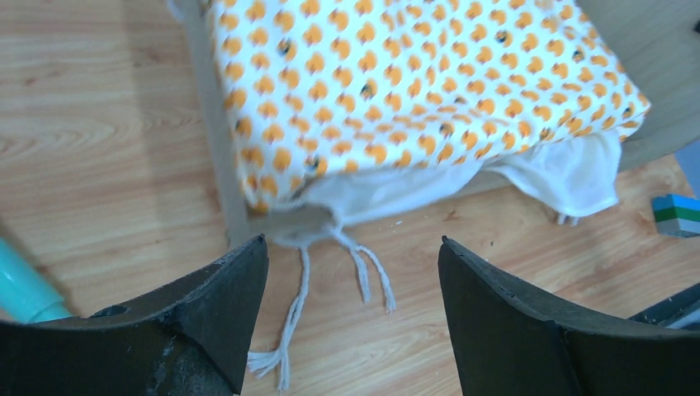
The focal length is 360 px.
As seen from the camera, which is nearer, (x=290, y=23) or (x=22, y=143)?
(x=290, y=23)

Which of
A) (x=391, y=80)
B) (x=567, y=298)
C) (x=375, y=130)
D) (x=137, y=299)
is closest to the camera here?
(x=137, y=299)

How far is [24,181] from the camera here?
32.4 cm

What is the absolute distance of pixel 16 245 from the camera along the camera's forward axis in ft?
1.012

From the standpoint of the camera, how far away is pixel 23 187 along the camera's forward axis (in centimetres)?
32.2

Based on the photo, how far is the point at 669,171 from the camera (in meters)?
0.625

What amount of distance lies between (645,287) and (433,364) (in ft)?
1.229

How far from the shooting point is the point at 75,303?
12.18 inches

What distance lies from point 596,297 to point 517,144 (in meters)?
0.327

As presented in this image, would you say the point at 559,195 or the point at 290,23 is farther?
the point at 559,195

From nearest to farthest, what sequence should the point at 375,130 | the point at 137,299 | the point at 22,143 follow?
the point at 137,299
the point at 375,130
the point at 22,143

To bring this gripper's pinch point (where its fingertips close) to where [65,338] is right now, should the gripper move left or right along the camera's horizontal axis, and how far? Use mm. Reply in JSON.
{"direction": "left", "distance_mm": 35}

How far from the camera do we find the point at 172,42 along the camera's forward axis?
0.407 m

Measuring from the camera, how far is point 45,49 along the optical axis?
0.362 metres

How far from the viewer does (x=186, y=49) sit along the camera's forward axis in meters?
0.410

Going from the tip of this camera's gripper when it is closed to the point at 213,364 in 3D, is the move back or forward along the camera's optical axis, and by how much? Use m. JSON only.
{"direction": "back", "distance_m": 0.060}

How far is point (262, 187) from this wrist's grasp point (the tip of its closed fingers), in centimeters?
11.3

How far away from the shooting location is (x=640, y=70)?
14.08 inches

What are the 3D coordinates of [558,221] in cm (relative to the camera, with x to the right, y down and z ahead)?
(29.0, 2.9, 50.9)

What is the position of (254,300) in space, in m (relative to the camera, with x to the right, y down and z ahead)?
(-0.036, 0.035, 0.127)

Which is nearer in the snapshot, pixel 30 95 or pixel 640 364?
pixel 640 364

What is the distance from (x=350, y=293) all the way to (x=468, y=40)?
0.281 m

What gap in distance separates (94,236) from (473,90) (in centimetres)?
37.5

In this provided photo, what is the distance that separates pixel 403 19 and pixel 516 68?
117 millimetres

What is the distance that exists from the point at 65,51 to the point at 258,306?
1.336 feet

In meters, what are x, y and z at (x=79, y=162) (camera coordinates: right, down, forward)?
(-0.269, -0.037, 0.342)

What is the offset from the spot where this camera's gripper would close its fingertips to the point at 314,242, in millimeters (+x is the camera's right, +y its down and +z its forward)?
(-44, 28, 242)
